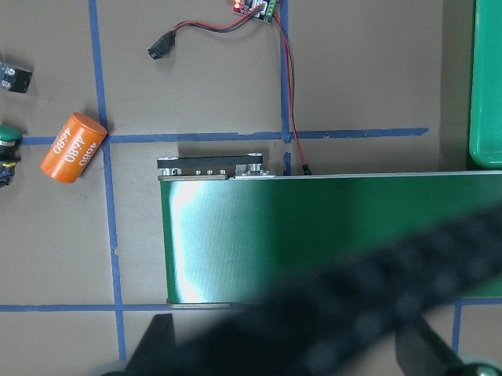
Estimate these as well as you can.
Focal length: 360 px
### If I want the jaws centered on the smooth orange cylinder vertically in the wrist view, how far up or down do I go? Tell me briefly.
That's 8.9 centimeters up, gripper frame.

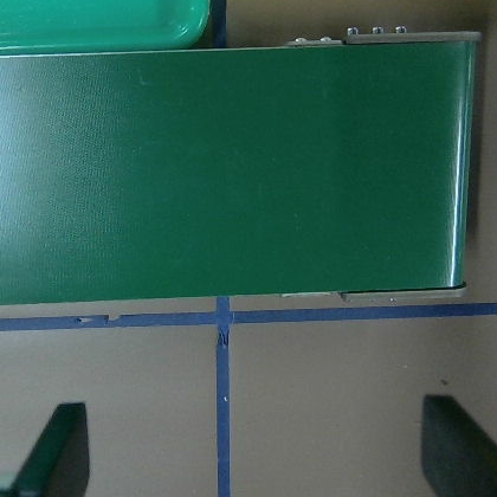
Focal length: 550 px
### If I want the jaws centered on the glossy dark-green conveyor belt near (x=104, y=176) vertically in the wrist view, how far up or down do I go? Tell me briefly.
That's 6.0 centimeters up, gripper frame.

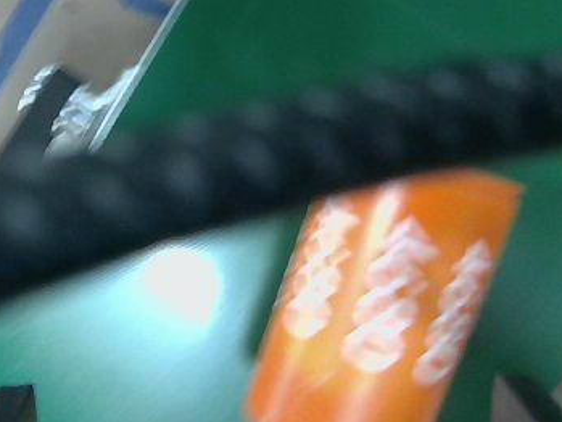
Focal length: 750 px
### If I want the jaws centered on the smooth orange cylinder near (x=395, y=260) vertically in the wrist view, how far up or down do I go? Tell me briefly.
That's 2.3 centimeters up, gripper frame.

